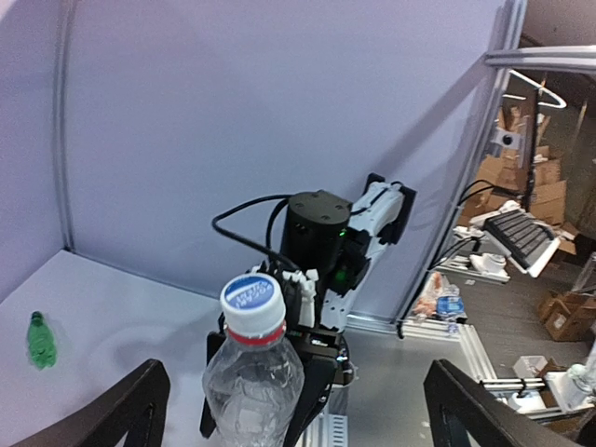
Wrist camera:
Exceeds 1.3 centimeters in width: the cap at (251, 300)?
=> Yes
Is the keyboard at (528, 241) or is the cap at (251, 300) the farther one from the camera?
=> The keyboard
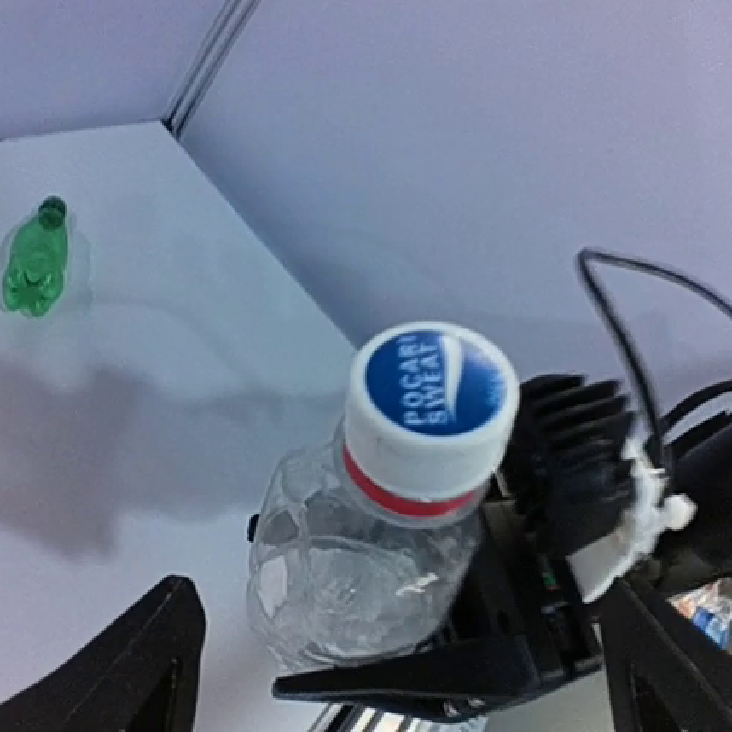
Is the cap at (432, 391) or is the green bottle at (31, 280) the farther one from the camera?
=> The green bottle
